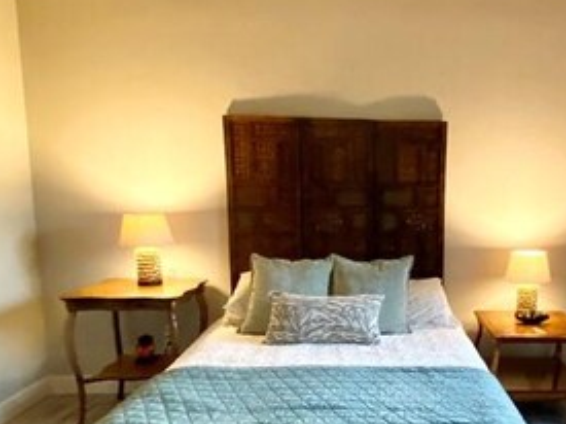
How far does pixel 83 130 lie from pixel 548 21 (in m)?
2.89

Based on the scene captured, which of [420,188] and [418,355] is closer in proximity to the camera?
[418,355]

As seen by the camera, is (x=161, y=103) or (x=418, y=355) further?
(x=161, y=103)

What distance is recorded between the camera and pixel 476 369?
222 cm

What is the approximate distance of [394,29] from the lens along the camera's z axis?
11.5 ft

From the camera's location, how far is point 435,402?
1.90m

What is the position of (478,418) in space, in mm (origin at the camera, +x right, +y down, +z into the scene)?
(641, 684, 1733)

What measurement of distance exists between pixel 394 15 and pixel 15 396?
124 inches

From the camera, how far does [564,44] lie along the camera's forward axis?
3.34 meters

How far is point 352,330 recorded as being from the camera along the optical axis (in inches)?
108

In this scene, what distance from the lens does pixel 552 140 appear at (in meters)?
3.37

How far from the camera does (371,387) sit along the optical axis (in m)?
2.09

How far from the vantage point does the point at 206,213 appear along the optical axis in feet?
12.3

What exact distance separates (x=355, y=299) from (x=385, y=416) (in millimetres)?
1066

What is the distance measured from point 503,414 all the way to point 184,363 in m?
1.41

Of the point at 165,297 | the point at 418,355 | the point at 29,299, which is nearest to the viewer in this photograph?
the point at 418,355

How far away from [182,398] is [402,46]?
2.43 meters

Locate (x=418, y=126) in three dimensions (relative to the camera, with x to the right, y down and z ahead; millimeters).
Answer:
(846, -519, 3455)

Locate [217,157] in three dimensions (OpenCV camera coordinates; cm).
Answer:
(-35, -31, 371)

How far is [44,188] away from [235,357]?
191 centimetres

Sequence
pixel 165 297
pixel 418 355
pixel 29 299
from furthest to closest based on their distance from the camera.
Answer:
1. pixel 29 299
2. pixel 165 297
3. pixel 418 355

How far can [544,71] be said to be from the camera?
3367 mm
